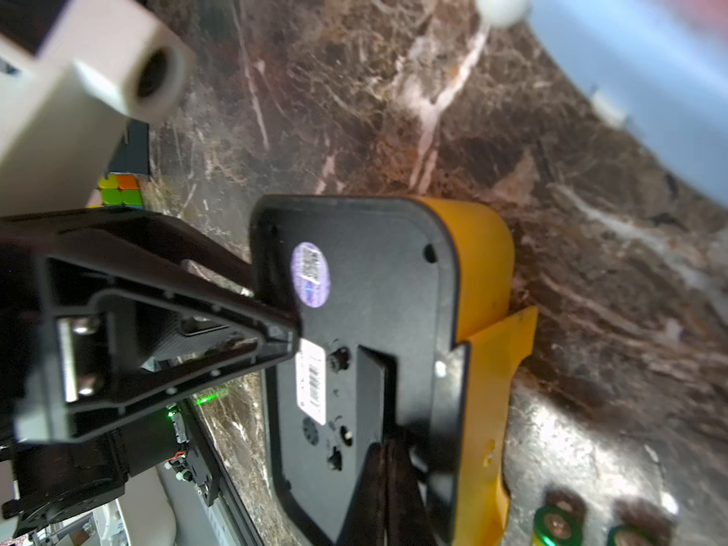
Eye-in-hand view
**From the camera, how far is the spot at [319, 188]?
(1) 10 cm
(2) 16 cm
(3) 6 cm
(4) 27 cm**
2

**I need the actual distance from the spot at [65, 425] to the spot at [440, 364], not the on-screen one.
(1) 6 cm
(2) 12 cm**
2

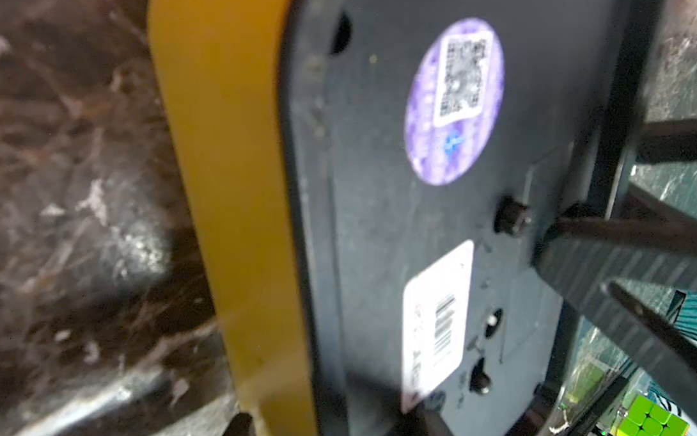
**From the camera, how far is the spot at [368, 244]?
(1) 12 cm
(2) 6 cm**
2

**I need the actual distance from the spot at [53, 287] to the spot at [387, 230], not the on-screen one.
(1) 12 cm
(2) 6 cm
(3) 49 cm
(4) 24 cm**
2

